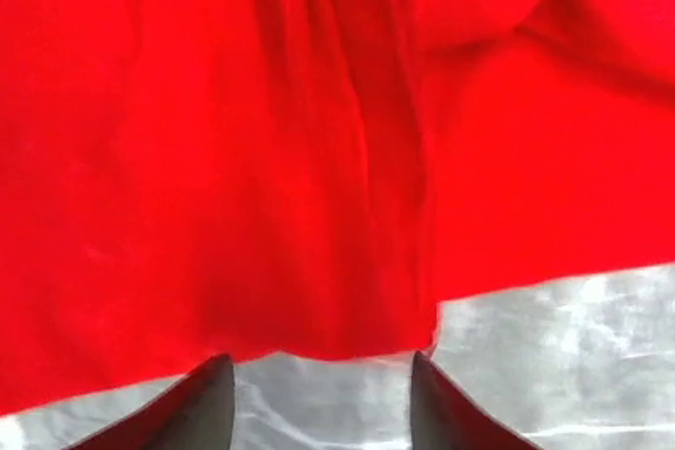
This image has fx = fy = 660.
The side-to-side move that centers the gripper on the red cloth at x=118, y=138 is 2 in left.
